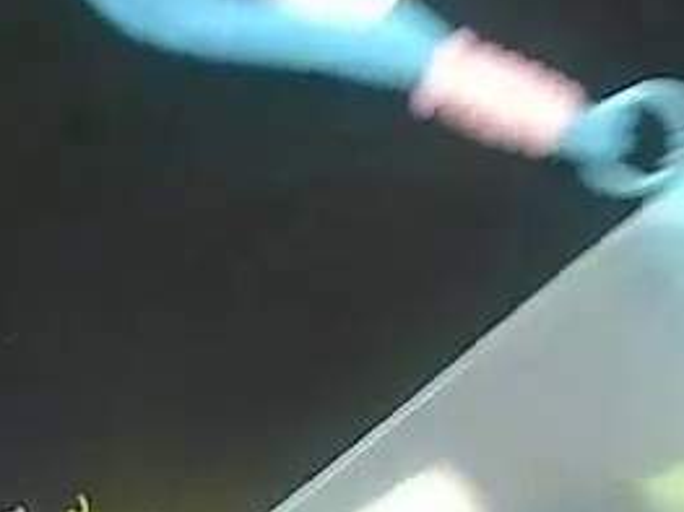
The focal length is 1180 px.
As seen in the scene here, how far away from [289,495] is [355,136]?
0.281ft

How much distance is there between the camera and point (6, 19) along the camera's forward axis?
28.3cm

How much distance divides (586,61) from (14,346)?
14.9cm

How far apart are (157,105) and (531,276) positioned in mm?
94

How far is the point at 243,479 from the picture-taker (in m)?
0.249

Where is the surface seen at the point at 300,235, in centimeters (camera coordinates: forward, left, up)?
(27.1, 0.9, 0.5)

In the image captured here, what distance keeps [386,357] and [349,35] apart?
0.262 ft

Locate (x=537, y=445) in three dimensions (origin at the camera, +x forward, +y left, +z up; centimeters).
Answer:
(26.3, -4.2, -4.1)

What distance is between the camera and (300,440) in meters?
0.253

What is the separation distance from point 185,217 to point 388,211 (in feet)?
0.151

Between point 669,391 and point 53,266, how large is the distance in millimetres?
138

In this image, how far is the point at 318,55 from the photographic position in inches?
11.37

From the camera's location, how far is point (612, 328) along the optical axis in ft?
0.899

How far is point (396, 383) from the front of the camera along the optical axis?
261 mm

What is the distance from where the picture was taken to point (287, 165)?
27.7 centimetres

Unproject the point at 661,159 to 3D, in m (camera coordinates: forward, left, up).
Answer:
(0.289, -0.072, 0.021)

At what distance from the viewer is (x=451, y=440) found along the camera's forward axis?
10.27 inches

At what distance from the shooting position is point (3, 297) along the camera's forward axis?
254mm
